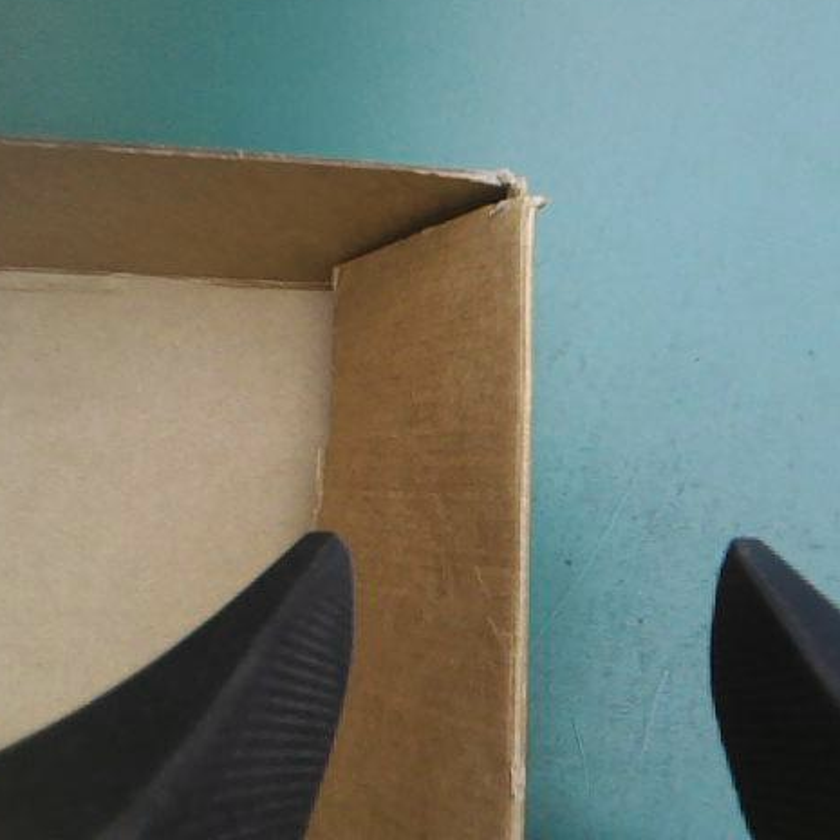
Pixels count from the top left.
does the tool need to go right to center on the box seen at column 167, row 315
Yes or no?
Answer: no
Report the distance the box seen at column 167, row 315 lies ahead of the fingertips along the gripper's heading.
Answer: roughly 7.8 inches
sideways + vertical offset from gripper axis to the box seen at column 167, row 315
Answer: 5.0 inches left; 0.9 inches down
